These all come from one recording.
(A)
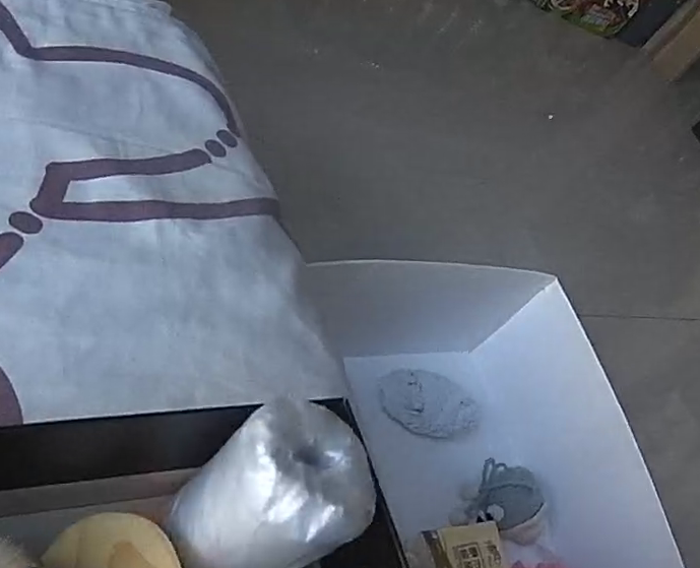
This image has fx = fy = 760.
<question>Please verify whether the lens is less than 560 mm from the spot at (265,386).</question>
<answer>yes</answer>
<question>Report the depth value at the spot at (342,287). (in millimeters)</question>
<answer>493 mm</answer>
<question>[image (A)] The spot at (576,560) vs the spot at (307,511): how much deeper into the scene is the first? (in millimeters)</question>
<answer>356 mm</answer>
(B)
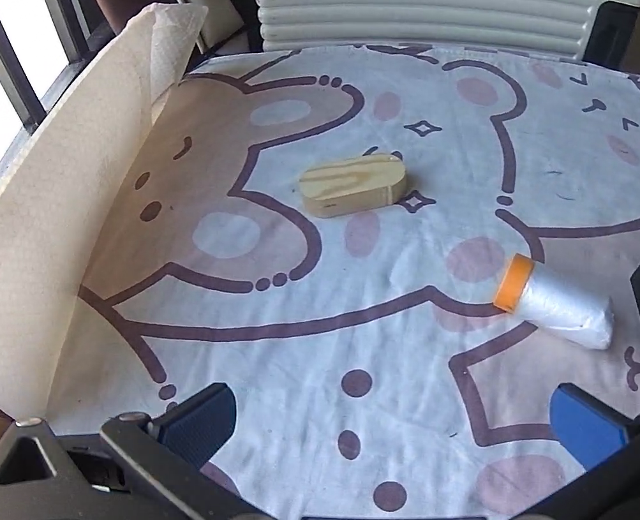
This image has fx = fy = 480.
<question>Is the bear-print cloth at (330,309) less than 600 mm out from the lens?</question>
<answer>yes</answer>
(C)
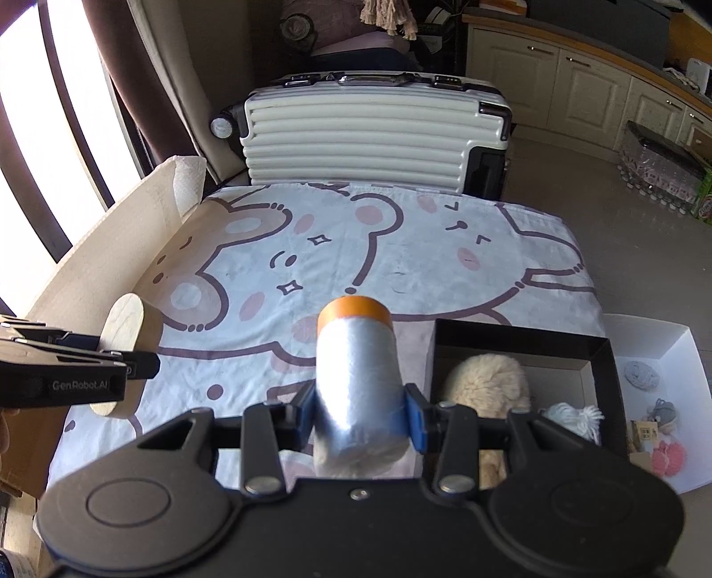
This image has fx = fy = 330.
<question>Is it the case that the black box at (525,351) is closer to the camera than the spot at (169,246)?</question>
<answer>yes</answer>
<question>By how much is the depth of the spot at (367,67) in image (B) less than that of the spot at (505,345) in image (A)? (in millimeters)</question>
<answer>103 mm</answer>
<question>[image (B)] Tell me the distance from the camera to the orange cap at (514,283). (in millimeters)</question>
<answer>304 mm</answer>
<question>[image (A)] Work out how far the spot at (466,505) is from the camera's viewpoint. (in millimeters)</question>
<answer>557 mm</answer>
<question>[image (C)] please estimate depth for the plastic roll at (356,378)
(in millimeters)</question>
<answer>119 mm</answer>
